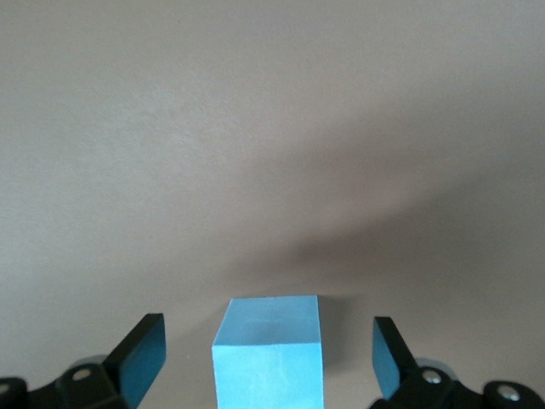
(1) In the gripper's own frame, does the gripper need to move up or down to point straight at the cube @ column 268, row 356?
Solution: Down.
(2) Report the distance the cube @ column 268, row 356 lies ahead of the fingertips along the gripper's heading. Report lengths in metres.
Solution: About 0.025 metres.
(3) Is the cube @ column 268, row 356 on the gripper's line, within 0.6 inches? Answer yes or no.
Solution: No.
